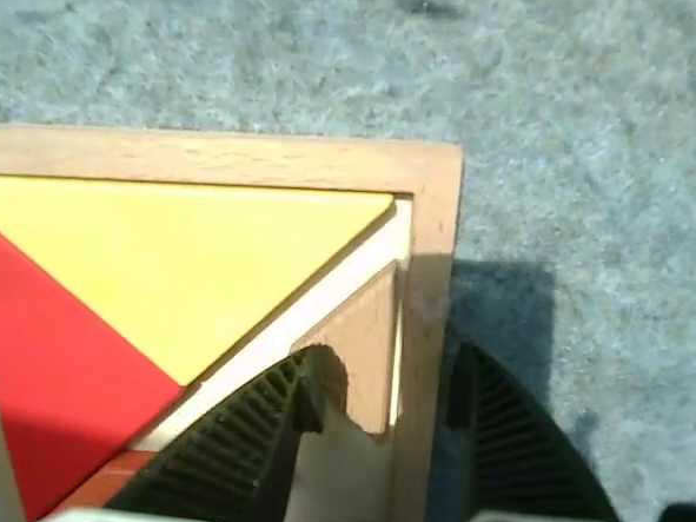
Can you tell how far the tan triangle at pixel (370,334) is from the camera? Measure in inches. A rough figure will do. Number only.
5
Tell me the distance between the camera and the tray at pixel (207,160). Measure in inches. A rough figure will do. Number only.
4
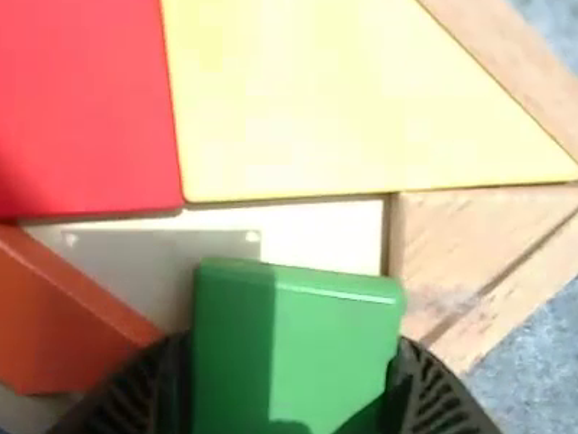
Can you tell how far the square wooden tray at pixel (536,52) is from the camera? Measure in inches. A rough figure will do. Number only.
4
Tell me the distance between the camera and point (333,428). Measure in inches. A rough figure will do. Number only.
4
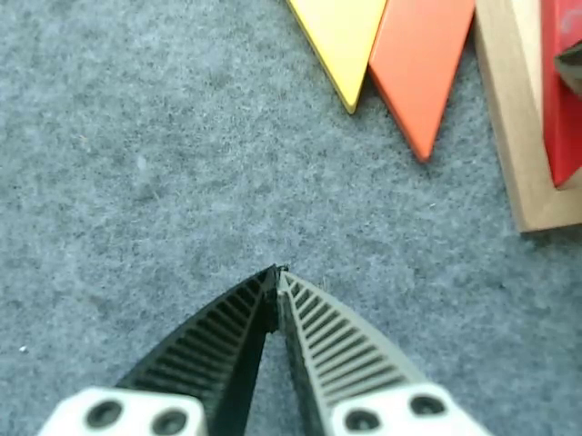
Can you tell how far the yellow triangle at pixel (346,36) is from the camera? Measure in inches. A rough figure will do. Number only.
5
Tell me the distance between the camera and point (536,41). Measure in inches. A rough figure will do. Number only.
5
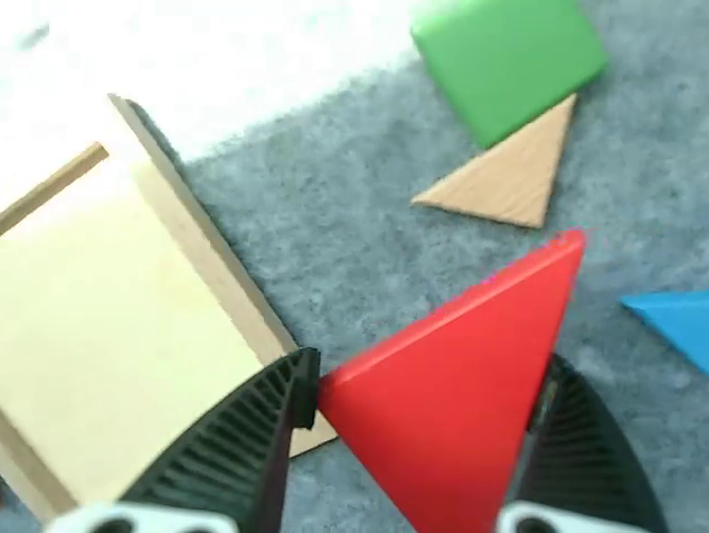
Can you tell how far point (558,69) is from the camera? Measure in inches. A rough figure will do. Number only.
5
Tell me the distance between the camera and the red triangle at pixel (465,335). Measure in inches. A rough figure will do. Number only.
4
